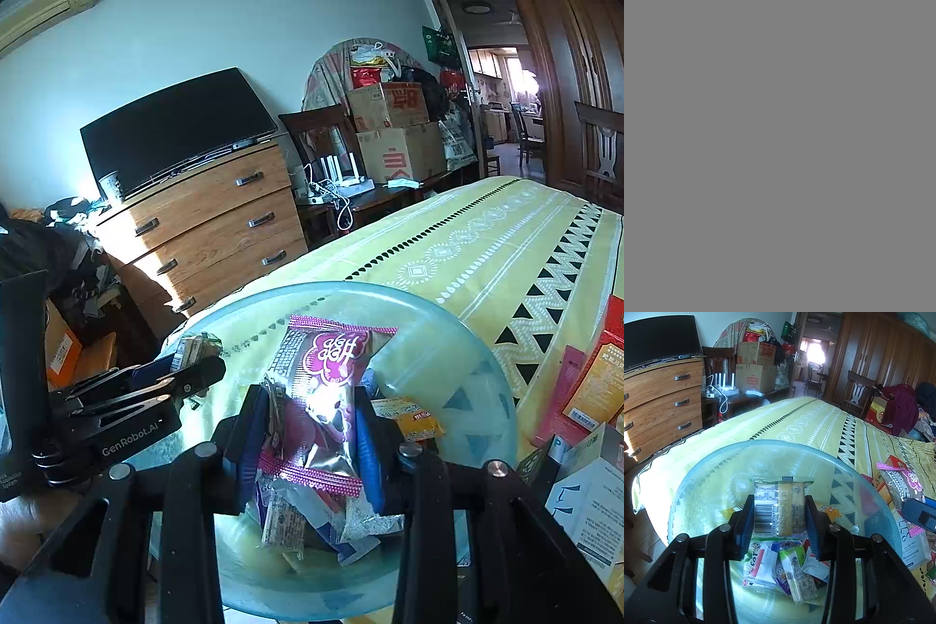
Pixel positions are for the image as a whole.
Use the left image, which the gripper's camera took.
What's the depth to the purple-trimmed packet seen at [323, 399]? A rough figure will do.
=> 11 cm
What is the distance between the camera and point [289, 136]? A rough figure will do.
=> 139 cm
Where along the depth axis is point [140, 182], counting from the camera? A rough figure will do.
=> 95 cm
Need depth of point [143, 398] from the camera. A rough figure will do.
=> 14 cm
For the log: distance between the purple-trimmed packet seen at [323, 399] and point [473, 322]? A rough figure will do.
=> 40 cm
